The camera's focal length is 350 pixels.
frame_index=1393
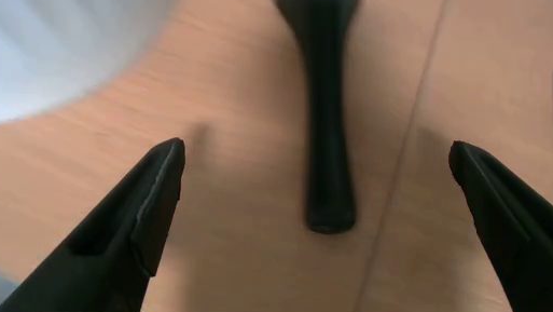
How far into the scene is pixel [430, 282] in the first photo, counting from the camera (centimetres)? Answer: 15.8
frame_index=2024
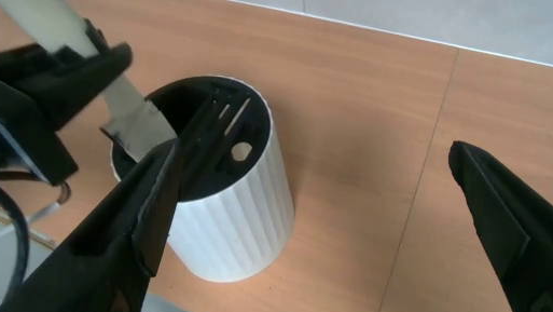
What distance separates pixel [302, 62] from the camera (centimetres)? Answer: 69.4
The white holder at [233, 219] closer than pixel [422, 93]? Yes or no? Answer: Yes.
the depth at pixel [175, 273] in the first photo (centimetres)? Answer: 16.4
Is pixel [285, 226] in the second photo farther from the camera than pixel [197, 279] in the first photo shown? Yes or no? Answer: Yes.
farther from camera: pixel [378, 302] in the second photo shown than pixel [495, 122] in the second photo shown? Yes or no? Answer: No.
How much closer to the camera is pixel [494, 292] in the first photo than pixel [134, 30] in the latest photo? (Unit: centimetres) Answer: 67.2
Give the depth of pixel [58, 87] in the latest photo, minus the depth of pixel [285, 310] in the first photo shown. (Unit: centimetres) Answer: 6.7
